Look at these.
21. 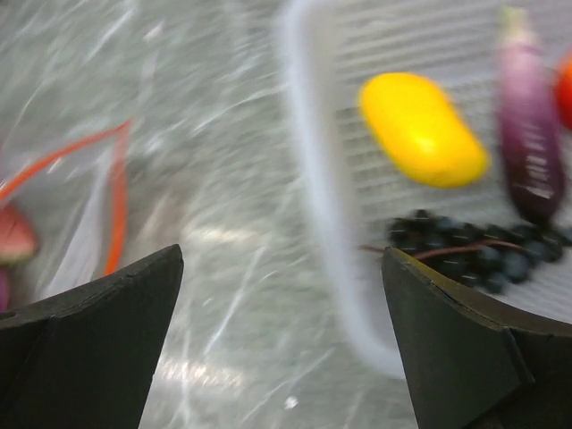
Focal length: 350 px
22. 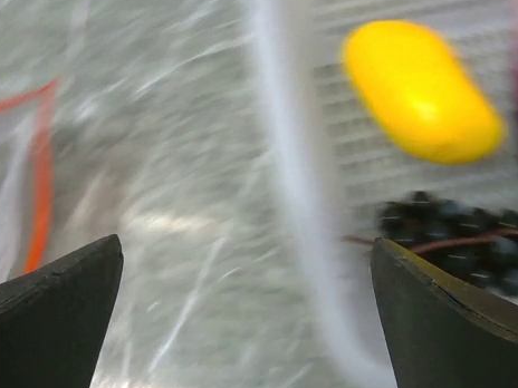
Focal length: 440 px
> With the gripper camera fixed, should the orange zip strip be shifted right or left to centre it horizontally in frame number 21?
Right
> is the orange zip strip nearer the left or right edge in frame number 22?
Left
